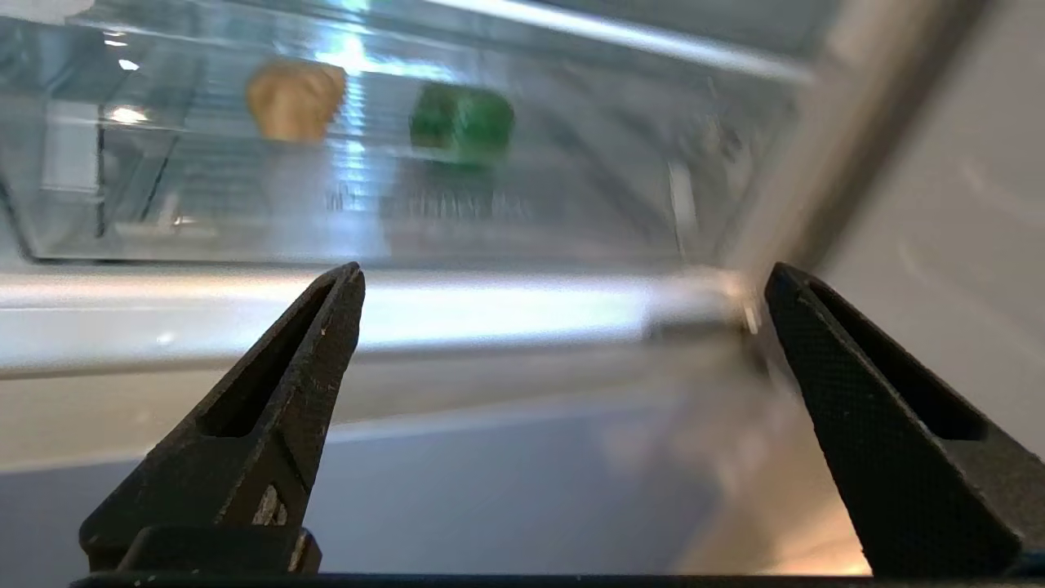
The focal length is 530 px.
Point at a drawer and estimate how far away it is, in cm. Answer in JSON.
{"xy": [205, 205], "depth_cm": 27.6}
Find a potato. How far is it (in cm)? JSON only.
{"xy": [295, 98], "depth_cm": 26.1}
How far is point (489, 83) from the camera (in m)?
0.29
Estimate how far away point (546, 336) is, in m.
0.39
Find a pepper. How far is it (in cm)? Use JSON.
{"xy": [461, 123], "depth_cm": 29.6}
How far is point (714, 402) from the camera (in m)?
0.40
